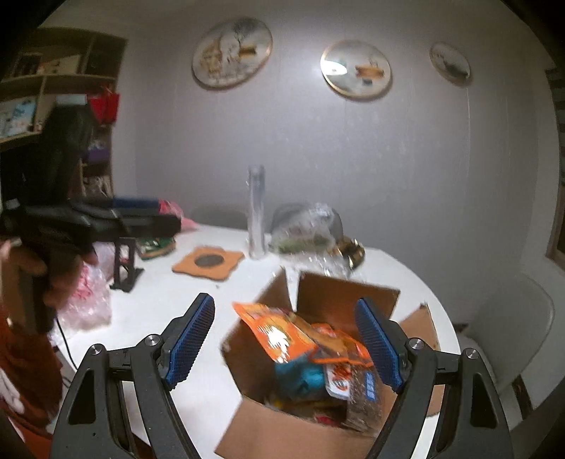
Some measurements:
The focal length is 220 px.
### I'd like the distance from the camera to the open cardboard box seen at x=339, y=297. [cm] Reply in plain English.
Measured from the camera, the open cardboard box seen at x=339, y=297 is 26.2 centimetres away.

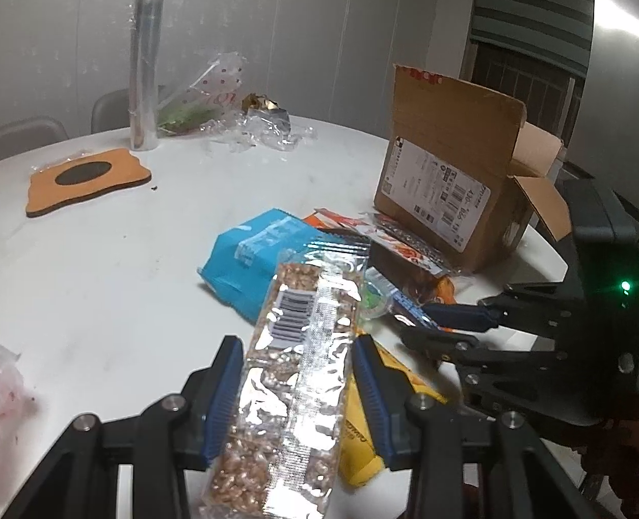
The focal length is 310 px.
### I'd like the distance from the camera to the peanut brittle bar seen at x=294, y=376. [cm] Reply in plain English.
Measured from the camera, the peanut brittle bar seen at x=294, y=376 is 11.3 centimetres away.

